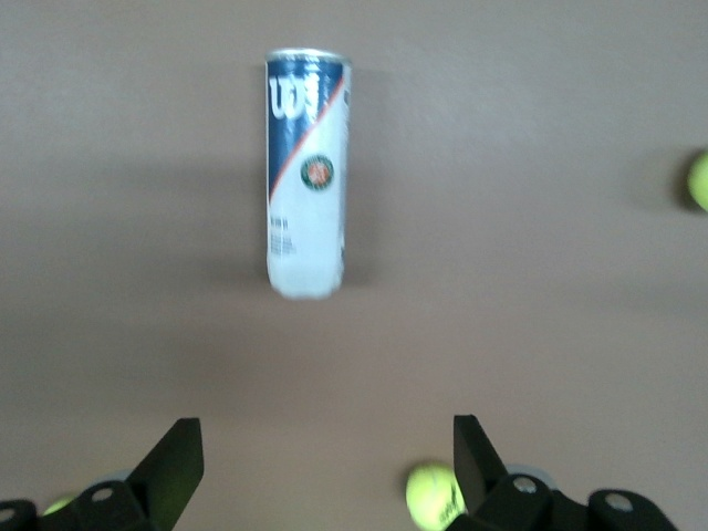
Before I do anything, I need to know how wide the can at (x=308, y=82) is.
A) 20.9 cm B) 6.9 cm C) 12.0 cm
Answer:
B)
Distance of the can at (x=308, y=82) from the lens?
A) 33.7 cm B) 72.0 cm
Answer:
A)
Can you estimate how long the can at (x=308, y=82) is?
A) 20.9 cm B) 12.2 cm
Answer:
A)
